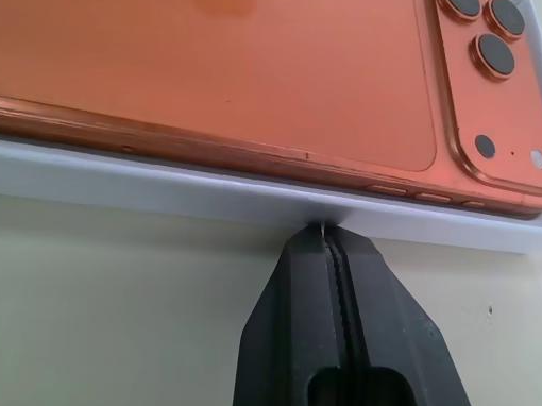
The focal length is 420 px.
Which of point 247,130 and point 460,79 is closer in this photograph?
point 247,130

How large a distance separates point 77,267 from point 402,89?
0.089m

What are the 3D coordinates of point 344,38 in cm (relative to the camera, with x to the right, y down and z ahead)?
(1.9, -4.2, 10.7)

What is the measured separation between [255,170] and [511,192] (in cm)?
7.3

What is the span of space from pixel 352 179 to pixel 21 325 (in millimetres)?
72

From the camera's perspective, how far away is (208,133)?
0.080 meters

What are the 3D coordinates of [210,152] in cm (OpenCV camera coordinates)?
(-1.1, -1.0, 8.1)

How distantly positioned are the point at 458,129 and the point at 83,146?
9.0 centimetres

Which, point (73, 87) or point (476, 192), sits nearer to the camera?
point (73, 87)

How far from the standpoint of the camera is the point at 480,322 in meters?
0.120

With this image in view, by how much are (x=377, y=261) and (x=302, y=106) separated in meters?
0.038

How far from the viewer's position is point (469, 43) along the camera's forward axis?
124mm

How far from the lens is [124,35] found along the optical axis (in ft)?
0.268

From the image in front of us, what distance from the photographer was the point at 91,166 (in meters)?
0.076

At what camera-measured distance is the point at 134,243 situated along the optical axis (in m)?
0.091

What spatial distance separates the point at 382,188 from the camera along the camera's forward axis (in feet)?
0.317

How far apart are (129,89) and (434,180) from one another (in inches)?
2.81

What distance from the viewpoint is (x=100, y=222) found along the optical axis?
3.50 inches

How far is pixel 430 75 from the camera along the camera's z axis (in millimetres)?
116

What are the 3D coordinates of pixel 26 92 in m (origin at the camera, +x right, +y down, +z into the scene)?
(-0.041, -0.018, 0.071)
